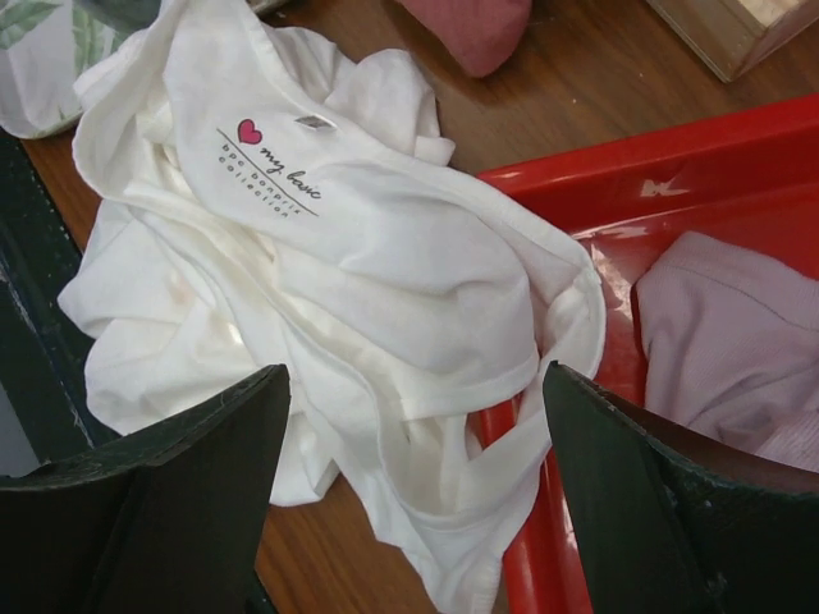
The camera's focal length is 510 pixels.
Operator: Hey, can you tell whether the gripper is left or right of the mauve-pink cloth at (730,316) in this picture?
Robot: Left.
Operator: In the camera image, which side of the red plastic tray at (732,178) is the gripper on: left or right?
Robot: Left.
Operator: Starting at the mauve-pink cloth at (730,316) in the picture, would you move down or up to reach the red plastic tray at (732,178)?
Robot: Up.
